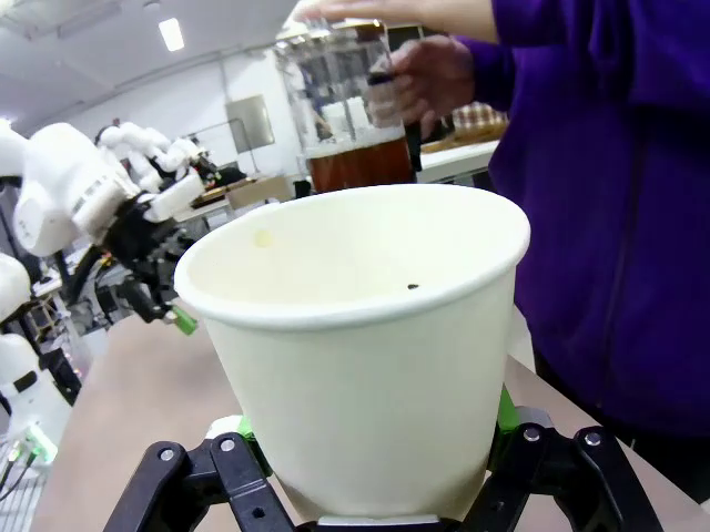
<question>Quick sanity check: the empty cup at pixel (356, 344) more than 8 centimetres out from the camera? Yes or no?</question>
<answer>No.</answer>
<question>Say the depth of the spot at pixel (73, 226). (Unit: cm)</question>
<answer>45.4</answer>
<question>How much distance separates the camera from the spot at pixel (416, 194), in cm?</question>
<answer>12.8</answer>
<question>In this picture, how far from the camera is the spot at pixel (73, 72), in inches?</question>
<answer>137.8</answer>
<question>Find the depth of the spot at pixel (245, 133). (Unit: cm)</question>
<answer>597.8</answer>
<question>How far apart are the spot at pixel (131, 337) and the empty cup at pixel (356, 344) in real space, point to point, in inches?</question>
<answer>31.6</answer>
